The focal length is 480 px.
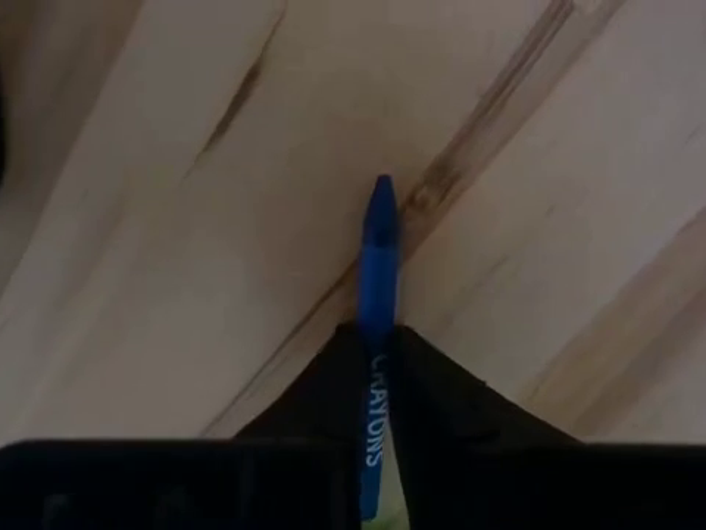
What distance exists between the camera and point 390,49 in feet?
0.27

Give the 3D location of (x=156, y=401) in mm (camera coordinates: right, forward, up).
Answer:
(-45, 106, -31)

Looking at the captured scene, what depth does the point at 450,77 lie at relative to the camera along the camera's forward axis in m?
0.08

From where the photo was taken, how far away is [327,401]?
69mm

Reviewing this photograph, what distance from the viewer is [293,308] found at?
0.10 metres

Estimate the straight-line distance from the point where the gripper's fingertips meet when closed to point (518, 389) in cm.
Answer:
3.3

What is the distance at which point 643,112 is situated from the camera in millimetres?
88

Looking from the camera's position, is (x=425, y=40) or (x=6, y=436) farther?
(x=6, y=436)

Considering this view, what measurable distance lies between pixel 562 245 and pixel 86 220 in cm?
9.4

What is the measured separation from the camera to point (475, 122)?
87mm

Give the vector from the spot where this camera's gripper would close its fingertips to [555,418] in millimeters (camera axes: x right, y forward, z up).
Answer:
(42, 5, -17)

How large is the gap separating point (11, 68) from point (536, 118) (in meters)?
0.09

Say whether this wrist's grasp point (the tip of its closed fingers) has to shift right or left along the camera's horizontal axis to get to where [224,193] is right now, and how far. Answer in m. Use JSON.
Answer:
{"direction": "left", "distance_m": 0.031}

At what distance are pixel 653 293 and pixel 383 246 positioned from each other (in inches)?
2.39

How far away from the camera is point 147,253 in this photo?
0.09m

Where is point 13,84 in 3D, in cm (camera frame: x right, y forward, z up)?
(-5.8, 7.9, 3.1)

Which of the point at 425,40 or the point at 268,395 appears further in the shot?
the point at 268,395

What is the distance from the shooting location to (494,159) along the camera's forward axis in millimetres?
90

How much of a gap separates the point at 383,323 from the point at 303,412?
0.114 ft

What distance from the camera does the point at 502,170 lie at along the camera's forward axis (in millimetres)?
91

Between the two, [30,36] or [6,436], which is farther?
[6,436]

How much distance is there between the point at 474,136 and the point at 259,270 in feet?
0.16

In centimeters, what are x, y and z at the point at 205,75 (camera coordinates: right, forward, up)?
(-2.5, 8.1, 3.2)

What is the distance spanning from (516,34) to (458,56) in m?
0.01

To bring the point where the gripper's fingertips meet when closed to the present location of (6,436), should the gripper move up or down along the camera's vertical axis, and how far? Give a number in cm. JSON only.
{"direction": "down", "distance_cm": 2.0}
